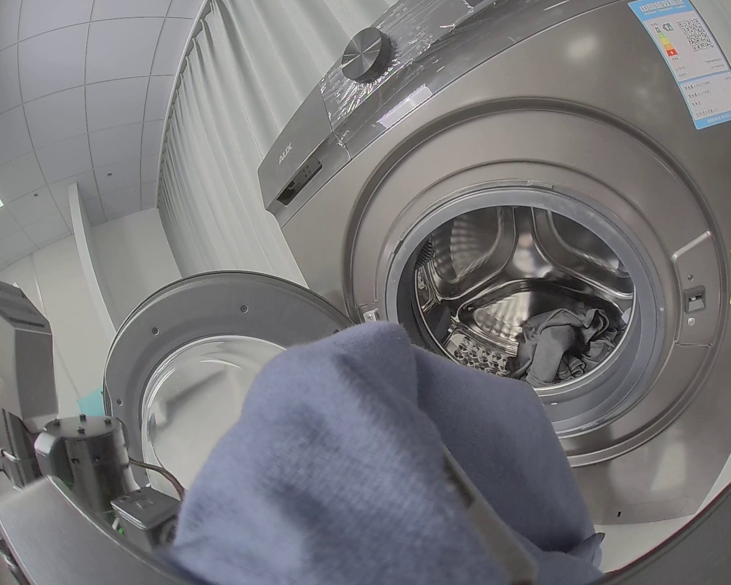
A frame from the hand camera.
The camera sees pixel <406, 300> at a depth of 345 mm.
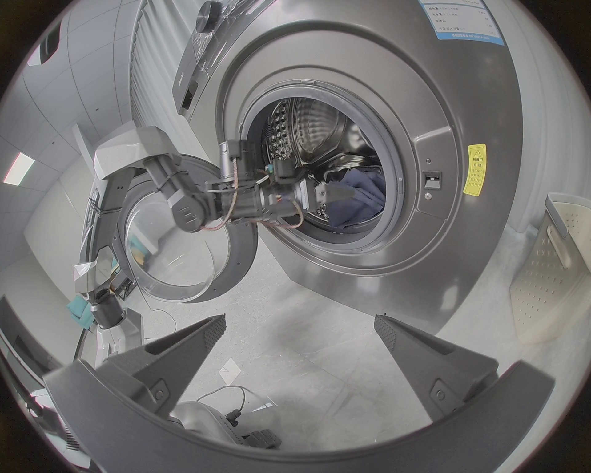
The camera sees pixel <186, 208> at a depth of 200 mm.
